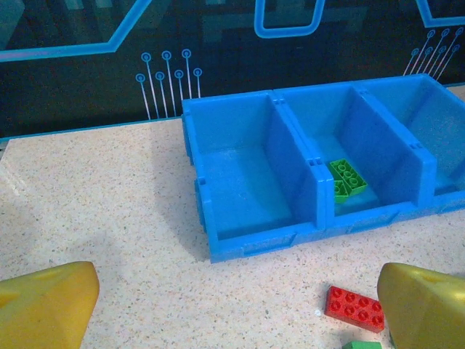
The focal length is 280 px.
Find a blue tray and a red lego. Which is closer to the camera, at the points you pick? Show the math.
Blue tray: pixel (262, 148), depth ≈ 52.9 cm
Red lego: pixel (356, 309), depth ≈ 33.5 cm
Compare the depths: 33.5 < 52.9
Closer to the camera: red lego
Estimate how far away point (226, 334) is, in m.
0.331
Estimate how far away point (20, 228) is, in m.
0.415
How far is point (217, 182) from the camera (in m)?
0.479
